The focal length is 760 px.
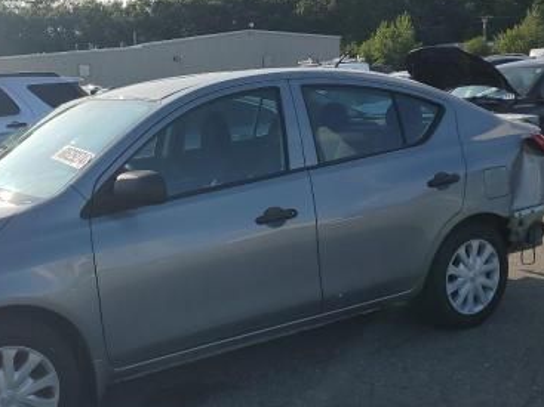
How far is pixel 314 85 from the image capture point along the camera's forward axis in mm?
4402

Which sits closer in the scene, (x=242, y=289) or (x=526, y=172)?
(x=242, y=289)

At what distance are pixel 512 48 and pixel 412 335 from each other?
5653cm

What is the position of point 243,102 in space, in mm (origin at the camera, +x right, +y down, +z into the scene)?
(-157, -546, 4178)

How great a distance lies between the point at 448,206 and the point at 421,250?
1.04 ft

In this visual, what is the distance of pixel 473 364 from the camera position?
4463 millimetres

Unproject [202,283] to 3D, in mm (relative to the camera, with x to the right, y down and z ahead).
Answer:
(-347, 398, 3757)

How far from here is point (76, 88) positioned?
1016cm

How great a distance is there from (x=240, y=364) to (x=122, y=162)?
5.07 feet

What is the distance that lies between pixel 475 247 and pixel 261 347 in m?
1.48

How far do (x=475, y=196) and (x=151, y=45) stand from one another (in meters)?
49.8

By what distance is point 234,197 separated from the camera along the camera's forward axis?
154 inches

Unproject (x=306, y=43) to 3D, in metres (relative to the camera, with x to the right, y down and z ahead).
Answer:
(2.63, -12.72, 62.15)

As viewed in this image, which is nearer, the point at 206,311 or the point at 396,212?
the point at 206,311

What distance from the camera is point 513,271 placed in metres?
6.37

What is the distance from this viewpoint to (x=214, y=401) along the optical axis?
4053 mm

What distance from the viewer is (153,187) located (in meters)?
3.52

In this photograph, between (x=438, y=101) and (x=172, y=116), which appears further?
(x=438, y=101)

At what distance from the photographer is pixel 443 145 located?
4.79 meters

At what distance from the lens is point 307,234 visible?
4.11 meters

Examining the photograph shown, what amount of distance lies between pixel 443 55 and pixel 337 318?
5.45 m
